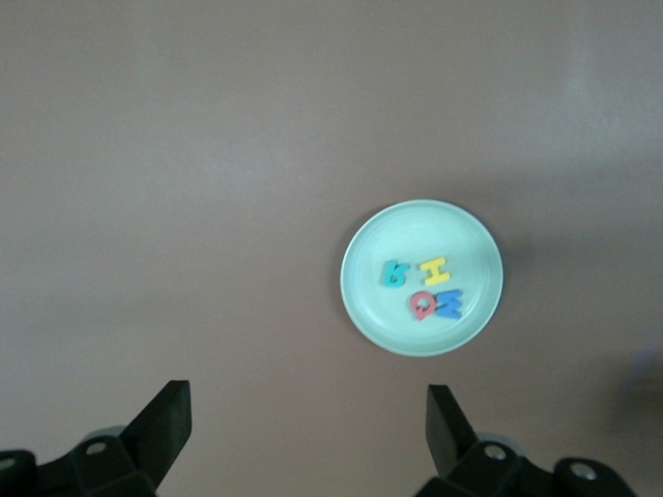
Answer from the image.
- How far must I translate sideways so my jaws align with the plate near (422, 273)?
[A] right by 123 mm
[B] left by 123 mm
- A
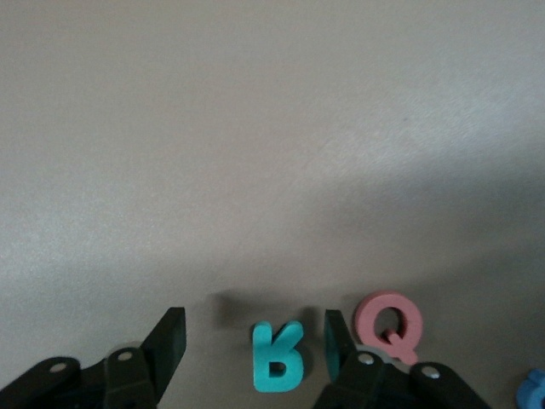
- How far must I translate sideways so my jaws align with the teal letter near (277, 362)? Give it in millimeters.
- Right by 11 mm
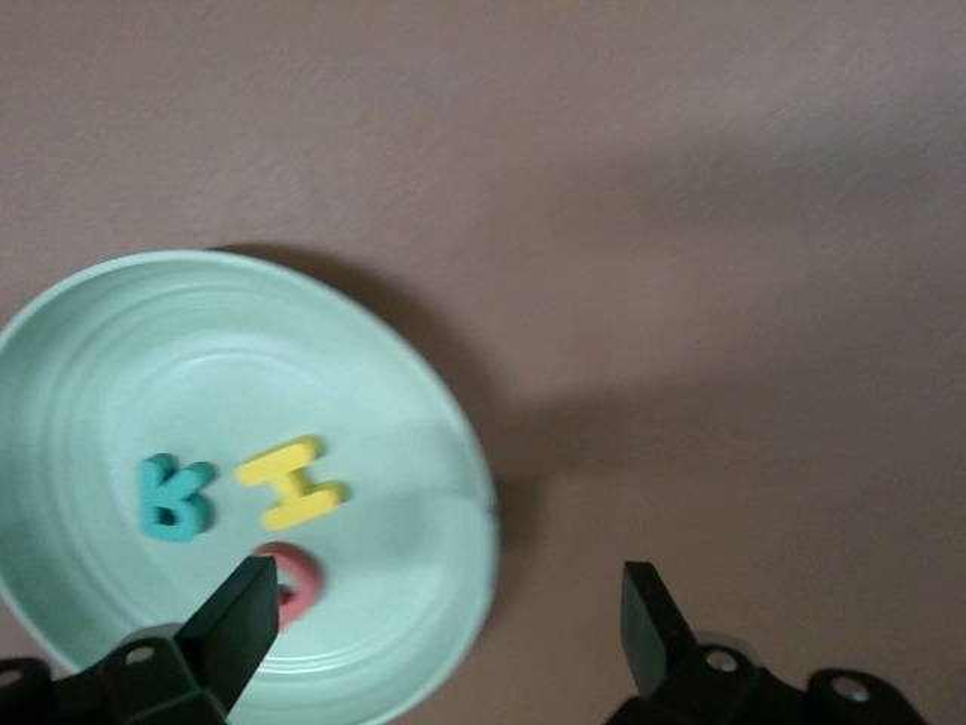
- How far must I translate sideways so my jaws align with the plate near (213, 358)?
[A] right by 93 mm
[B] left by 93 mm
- B
